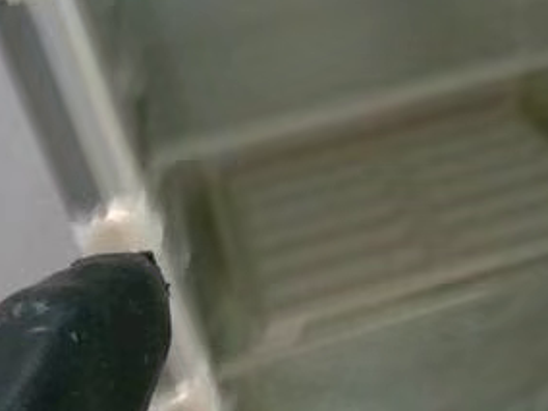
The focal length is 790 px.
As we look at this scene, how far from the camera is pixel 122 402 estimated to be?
8.9 centimetres

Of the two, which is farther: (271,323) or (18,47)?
(271,323)

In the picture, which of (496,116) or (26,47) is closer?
(26,47)

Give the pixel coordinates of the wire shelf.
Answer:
(398, 224)

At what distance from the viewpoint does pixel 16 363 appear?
0.229 ft

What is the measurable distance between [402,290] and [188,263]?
0.518 ft

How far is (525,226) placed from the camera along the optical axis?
60.2 cm

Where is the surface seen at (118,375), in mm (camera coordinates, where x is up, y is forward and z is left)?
(-19, 87, 17)

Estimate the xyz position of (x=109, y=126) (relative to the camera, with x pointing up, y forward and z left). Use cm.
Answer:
(3.8, 39.7, 7.9)

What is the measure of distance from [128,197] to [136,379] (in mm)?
318

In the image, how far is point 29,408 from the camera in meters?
0.066

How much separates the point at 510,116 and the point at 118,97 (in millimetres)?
450

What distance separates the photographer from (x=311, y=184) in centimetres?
71.5

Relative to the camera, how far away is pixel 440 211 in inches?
25.33

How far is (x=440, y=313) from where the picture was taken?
0.585 m

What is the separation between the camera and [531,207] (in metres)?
0.623

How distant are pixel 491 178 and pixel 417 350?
0.171m

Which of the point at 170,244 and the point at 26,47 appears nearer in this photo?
the point at 26,47
